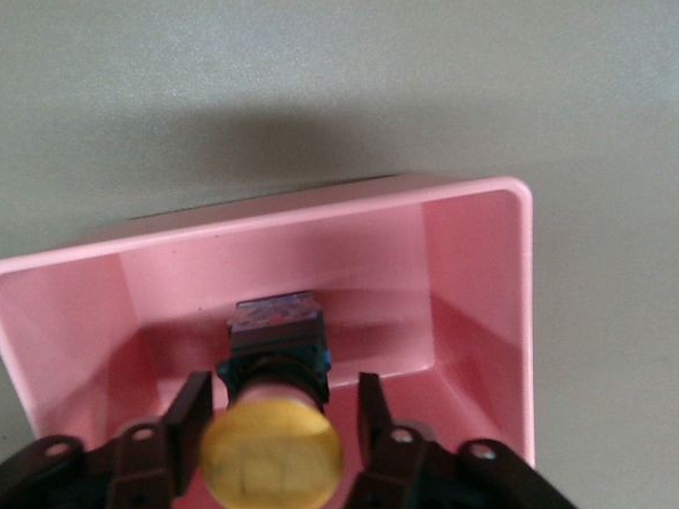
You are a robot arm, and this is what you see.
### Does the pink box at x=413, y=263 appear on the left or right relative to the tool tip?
Right

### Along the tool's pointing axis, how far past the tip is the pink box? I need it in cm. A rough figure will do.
Approx. 4 centimeters

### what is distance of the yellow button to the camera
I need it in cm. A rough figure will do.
Approx. 11 centimeters

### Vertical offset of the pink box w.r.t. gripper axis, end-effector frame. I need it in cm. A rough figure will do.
Up: 4 centimeters

